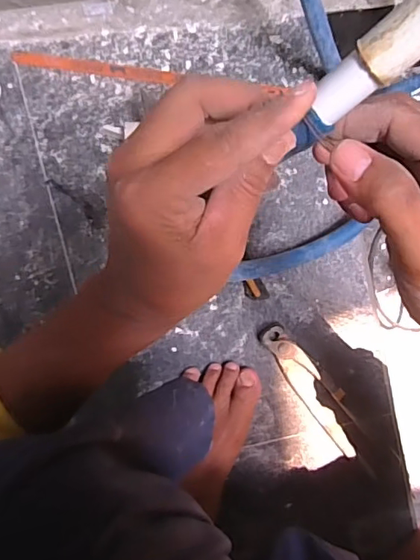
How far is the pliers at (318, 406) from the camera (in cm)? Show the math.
Opposite edges: (262, 327), (375, 474)
Physical size parallel to the image plane ≈ 21.6 cm
Size in pixels = sqrt((375 - 262)^2 + (474 - 327)^2) = 185 px
Focal length ≈ 510 px
Distance from the camera = focal length * physical size / size in pixels = 510 * 21.6 / 185 = 59.5 cm
